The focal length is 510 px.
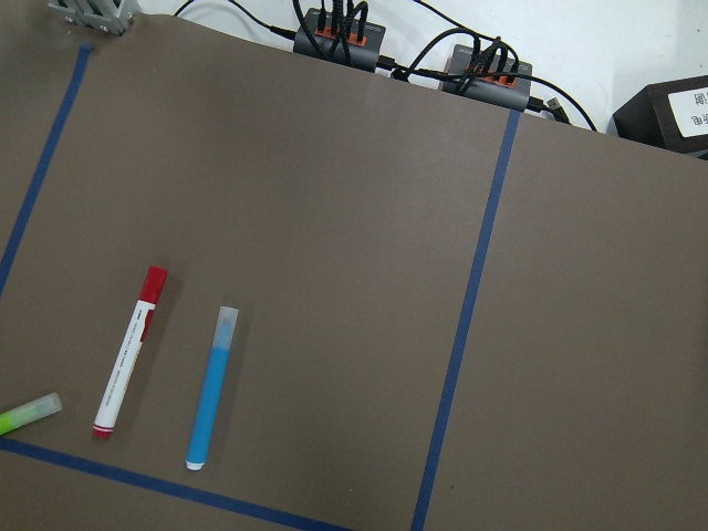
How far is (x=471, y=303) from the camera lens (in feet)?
1.489

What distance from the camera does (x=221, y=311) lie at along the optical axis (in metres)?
0.435

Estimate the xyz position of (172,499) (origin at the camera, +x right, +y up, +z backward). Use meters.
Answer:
(-0.149, -0.192, -0.415)

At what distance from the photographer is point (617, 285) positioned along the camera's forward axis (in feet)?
1.520

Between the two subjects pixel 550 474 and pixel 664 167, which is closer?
pixel 550 474

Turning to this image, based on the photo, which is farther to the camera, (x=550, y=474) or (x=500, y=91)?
(x=500, y=91)

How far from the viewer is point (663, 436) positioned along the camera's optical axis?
443 millimetres

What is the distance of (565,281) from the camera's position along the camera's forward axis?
1.514ft

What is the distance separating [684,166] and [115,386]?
0.550 m

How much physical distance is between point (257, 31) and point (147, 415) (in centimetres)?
43.0

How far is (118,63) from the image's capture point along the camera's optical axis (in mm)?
474

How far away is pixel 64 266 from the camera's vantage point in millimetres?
442

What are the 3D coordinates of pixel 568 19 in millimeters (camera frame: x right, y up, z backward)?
(260, 298, -620)

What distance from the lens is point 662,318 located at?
46.0 centimetres

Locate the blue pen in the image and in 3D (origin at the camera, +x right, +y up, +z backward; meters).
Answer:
[209,404], at (-0.119, -0.116, -0.419)

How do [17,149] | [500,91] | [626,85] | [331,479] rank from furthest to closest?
[626,85], [500,91], [17,149], [331,479]

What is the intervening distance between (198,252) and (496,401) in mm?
290

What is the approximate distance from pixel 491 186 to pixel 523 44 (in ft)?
0.810
